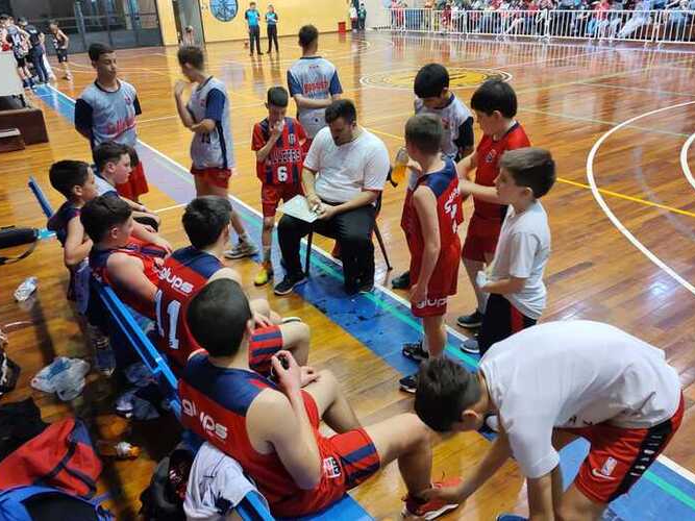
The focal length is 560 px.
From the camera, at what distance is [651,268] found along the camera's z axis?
4.67 m

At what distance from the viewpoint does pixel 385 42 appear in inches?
899

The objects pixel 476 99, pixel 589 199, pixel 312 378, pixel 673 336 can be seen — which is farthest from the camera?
pixel 589 199

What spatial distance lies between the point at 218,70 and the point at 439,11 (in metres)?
12.3

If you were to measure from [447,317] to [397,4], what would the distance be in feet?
91.2

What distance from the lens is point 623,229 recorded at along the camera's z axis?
5386mm

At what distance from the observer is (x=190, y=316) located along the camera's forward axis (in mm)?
1866

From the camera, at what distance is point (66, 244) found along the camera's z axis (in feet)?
11.9

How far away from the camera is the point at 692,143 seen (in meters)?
7.90

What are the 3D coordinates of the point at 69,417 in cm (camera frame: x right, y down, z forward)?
(-165, 93, 329)

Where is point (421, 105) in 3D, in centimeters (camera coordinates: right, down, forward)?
(57, -119, 430)

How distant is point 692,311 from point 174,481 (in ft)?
12.2

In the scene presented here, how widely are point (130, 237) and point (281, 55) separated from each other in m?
18.5

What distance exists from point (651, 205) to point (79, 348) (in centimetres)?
559

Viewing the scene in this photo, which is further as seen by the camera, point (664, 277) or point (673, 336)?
point (664, 277)

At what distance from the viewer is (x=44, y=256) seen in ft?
17.8

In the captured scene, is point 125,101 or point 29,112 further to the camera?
point 29,112

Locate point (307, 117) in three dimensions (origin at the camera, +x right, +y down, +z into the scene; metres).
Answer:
(-0.39, -1.42, 5.52)

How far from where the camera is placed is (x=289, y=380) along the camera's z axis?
2.08 metres

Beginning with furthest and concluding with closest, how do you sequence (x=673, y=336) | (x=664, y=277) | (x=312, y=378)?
(x=664, y=277), (x=673, y=336), (x=312, y=378)

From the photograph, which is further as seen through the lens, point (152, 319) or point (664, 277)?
point (664, 277)

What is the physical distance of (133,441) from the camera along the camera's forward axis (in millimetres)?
3111

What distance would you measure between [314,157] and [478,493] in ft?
9.12
